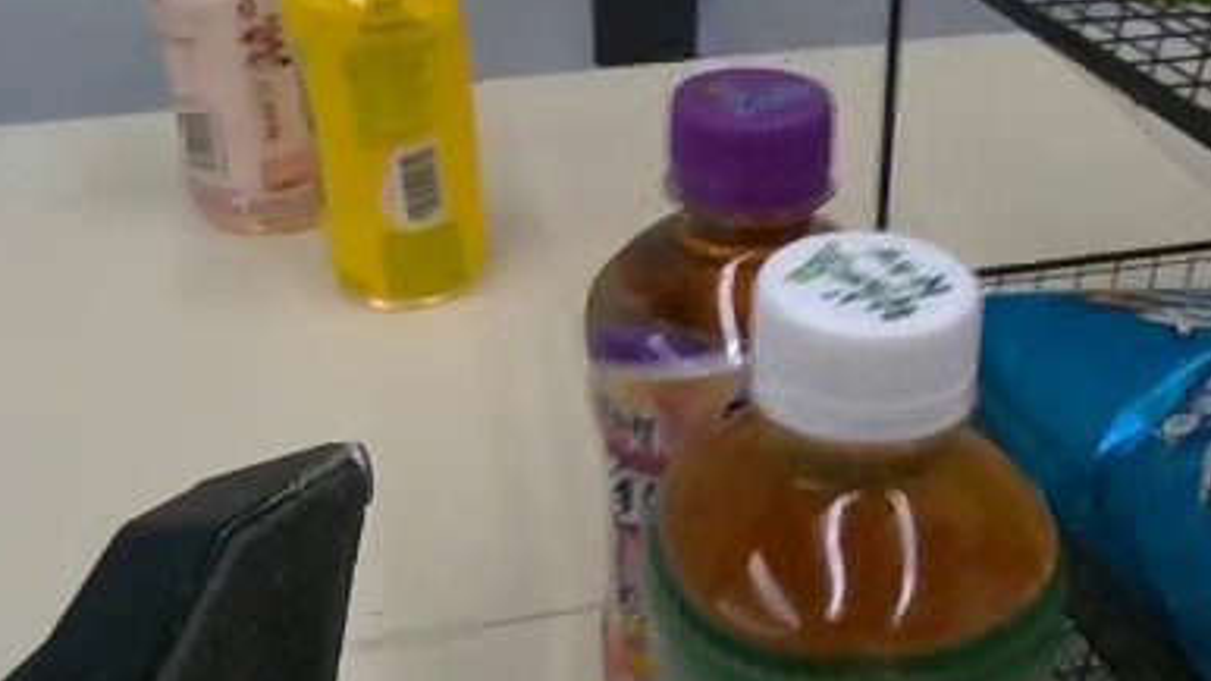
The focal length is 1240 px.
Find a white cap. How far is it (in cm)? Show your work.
Pixel: (867, 318)
Edges: (757, 331), (976, 343)
Size in the image = √((976 − 757)² + (343 − 331)²) = 219 px
Physical size ≈ 2.8 cm
Depth = focal length × physical size / size in the image = 1240 × 2.8 / 219 = 15.9 cm
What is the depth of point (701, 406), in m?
0.222
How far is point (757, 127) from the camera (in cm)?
20.9
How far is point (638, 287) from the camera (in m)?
0.231
